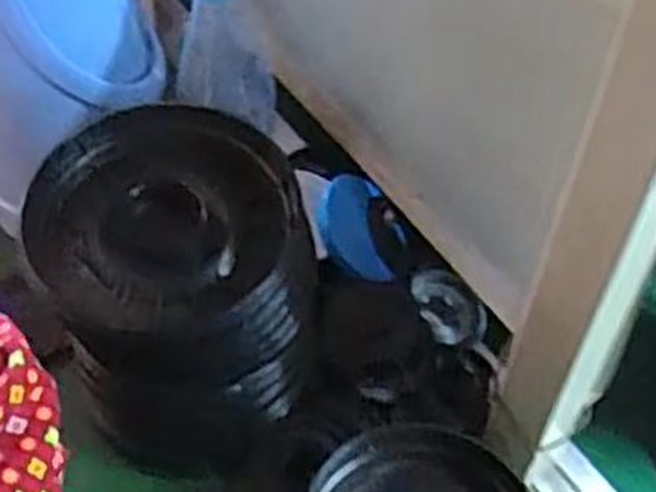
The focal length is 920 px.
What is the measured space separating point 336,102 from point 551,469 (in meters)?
0.310

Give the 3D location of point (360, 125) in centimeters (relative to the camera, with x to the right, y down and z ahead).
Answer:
(2.5, -9.1, 68.7)

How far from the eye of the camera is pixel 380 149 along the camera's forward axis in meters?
0.674

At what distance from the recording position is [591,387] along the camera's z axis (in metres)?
0.532

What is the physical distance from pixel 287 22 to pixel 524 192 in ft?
0.957

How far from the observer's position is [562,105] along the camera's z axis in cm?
46.7

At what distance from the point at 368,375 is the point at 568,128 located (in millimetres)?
207

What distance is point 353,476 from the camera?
0.494 m

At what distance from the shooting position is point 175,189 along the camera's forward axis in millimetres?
504

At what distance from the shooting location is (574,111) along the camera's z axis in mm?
452

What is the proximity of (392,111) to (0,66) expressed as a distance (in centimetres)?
26.1

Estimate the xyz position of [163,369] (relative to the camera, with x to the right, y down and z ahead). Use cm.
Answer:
(-9.1, 6.8, 51.8)

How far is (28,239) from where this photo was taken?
1.580 ft

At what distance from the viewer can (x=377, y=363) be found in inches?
23.73

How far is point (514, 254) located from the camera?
0.565m

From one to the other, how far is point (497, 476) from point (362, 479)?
0.235 feet

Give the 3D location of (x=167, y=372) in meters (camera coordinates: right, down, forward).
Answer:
(-0.089, 0.070, 0.521)
